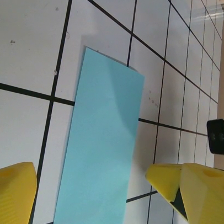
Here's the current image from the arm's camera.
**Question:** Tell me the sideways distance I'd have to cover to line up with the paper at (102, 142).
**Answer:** Left by 4 millimetres.

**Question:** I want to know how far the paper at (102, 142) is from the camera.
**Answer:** 224 millimetres.

